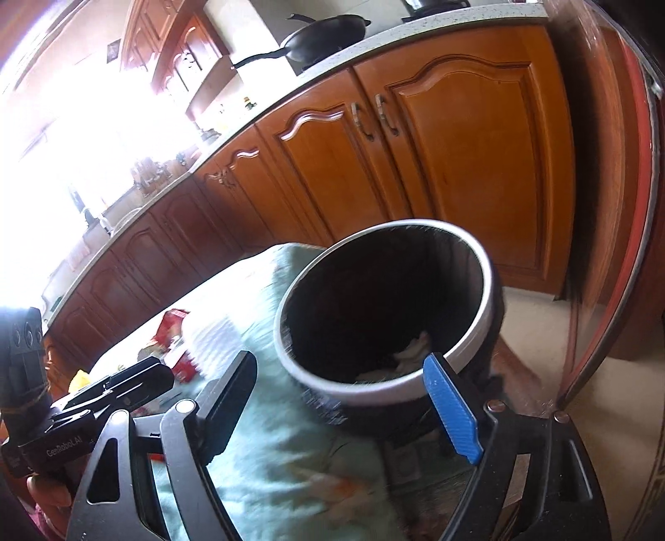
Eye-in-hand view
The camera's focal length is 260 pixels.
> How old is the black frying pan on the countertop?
I can't tell the pan's age from this photo.
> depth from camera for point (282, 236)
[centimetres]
~119.5 centimeters.
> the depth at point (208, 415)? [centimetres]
~7.0 centimeters.
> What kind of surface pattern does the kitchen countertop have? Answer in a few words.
Speckled, light grey
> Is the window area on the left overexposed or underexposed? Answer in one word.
Overexposed
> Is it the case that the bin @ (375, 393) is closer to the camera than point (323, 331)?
Yes.
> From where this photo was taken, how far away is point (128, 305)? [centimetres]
~116.6 centimeters.
